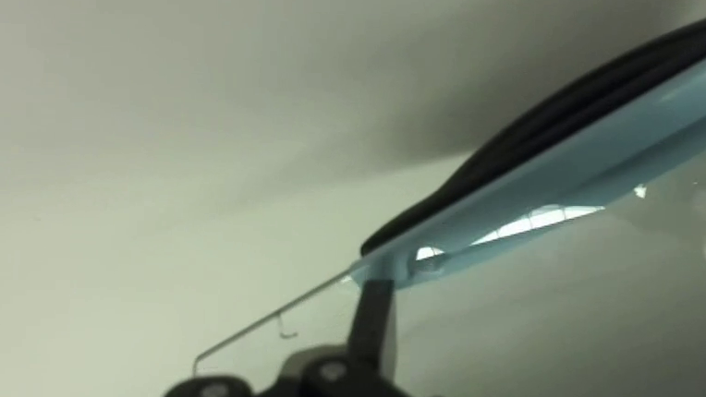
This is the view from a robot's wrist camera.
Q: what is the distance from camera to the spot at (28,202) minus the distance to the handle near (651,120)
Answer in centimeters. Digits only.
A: 11.0
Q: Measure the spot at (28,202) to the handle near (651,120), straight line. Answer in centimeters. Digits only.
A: 19.8
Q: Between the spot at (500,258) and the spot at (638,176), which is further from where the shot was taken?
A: spot at (500,258)
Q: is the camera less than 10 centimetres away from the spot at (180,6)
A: No.
